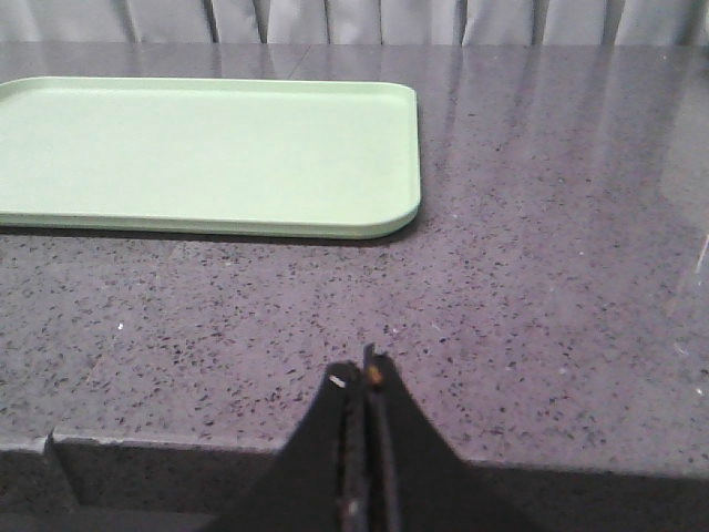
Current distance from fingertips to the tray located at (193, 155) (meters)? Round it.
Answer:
0.31 m
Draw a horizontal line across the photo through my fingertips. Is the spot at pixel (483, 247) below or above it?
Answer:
above
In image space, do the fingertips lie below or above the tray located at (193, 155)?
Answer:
below
